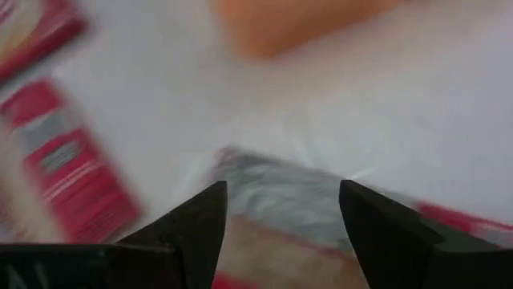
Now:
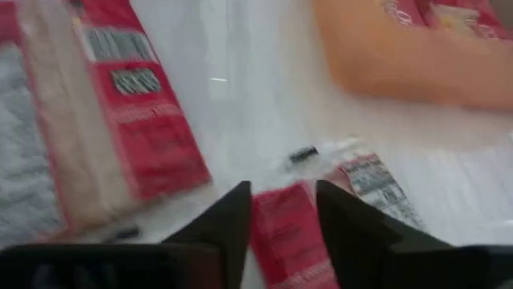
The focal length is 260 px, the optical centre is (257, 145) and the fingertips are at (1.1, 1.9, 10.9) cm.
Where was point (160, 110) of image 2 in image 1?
[80, 172]
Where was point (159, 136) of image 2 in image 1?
[83, 195]
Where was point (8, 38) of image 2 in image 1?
out of view
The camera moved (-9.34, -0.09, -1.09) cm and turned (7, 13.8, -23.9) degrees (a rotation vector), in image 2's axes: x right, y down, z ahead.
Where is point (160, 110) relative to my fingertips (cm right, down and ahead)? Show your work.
Match in image 1: (80, 172)
Lens distortion: small
Corrected for the turn = (80, 172) rotated by (-7, -13.8, 23.9) degrees = (-33, 106)
Parallax in x = -33 - 160 = -193 px
Pixels from centre = -33 - 257 = -290 px
Depth = (focal length * move right - pixels from centre * move ahead) / parallax = (260 * (-9.34) - (-290) * (-1.09)) / (-193) = (-2428.4 - 316.1) / (-193) = -2744.5 / (-193) = 14.2 cm
Right of the camera = (x - centre x) * depth / focal length = (160 - 257) * 14.2 / 260 = -5.3 cm
Down from the camera = (y - centre y) * depth / focal length = (110 - 145) * 14.2 / 260 = -1.9 cm
Offset = (right, down, depth) - fingertips = (-5.3, -1.9, 14.2) - (1.1, 1.9, 10.9) = (-6.4, -3.8, 3.3) cm
Would the fingertips close on that exact spot? no
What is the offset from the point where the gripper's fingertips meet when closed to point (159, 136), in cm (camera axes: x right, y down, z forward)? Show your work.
Match in image 1: (83, 195)
Lens distortion: small
Corrected for the turn = (83, 195) rotated by (-7, -13.8, 23.9) degrees = (-45, 134)
Parallax in x = -45 - 159 = -204 px
Pixels from centre = -45 - 257 = -302 px
Depth = (focal length * move right - pixels from centre * move ahead) / parallax = (260 * (-9.34) - (-302) * (-1.09)) / (-204) = (-2428.4 - 329.18) / (-204) = -2757.58 / (-204) = 13.5 cm
Right of the camera = (x - centre x) * depth / focal length = (159 - 257) * 13.5 / 260 = -5.1 cm
Down from the camera = (y - centre y) * depth / focal length = (136 - 145) * 13.5 / 260 = -0.5 cm
Offset = (right, down, depth) - fingertips = (-5.1, -0.5, 13.5) - (1.1, 1.9, 10.9) = (-6.2, -2.4, 2.6) cm
Would the fingertips close on that exact spot? no
